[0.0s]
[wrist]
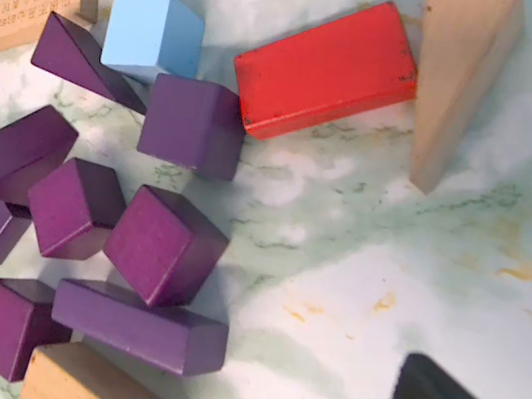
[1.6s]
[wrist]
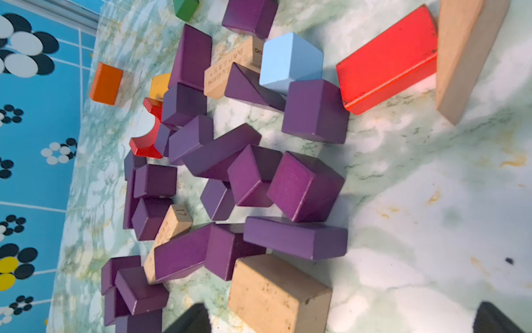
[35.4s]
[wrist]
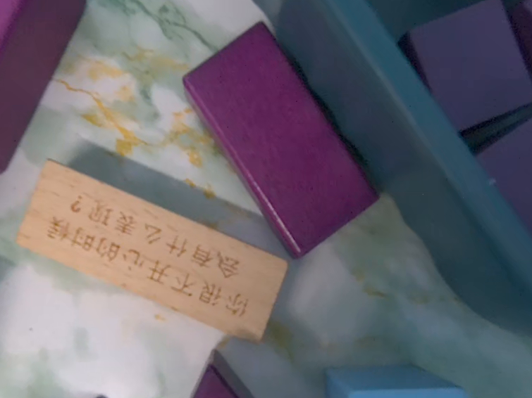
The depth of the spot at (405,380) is 5.1 inches.
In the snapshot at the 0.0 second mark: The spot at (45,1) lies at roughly 9.9 inches from the camera.
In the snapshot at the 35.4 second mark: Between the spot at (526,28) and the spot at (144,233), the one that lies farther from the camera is the spot at (526,28).
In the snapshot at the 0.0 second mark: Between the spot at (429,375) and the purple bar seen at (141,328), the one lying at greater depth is the purple bar seen at (141,328).
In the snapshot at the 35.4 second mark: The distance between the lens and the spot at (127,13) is 6.2 inches.
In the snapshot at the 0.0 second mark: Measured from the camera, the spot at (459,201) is 7.8 inches away.
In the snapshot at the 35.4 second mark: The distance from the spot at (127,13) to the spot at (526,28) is 4.8 inches.
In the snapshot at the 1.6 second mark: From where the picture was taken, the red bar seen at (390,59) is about 5.6 inches away.
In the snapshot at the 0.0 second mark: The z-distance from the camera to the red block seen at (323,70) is 7.9 inches.
